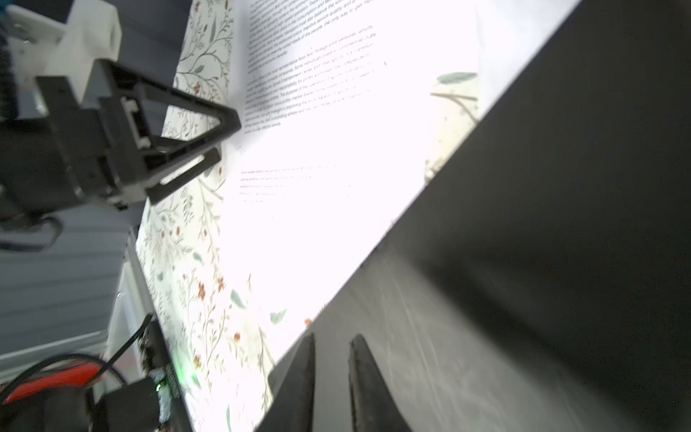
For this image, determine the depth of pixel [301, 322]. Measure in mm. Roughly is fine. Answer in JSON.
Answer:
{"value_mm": 182}
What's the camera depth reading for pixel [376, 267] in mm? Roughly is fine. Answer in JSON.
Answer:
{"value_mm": 144}
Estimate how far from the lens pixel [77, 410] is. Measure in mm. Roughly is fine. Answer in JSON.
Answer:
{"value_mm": 251}
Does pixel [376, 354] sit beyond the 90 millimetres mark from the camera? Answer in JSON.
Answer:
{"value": true}
